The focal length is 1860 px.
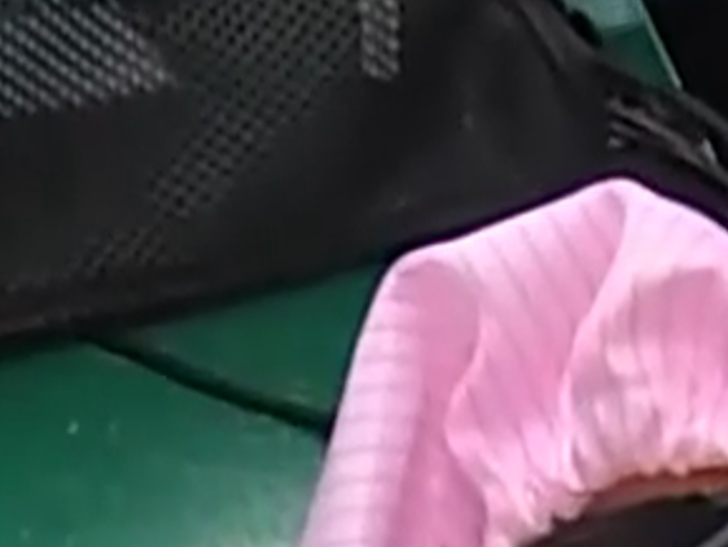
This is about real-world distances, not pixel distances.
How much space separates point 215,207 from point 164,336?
0.033 meters

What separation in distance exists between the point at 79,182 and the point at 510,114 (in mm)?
118

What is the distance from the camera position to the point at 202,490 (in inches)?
15.44

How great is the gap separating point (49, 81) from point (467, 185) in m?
0.118

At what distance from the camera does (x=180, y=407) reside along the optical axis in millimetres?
419

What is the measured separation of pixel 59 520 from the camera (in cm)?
38.7

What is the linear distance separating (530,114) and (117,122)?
115 mm

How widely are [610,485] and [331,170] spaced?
0.172 metres

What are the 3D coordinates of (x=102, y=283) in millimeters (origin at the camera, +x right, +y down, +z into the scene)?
(-62, 2, 436)

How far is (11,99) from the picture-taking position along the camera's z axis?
418mm

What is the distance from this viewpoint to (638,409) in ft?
0.987

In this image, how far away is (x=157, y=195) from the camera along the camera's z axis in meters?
0.439

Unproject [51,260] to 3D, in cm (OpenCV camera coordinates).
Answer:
(-7.3, -0.3, 42.9)

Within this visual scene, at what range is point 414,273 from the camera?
1.073 feet

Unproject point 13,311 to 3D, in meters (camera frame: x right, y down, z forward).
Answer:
(-0.081, 0.009, 0.428)

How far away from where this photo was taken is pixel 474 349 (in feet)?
1.076

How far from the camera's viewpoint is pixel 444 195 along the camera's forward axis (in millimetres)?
479
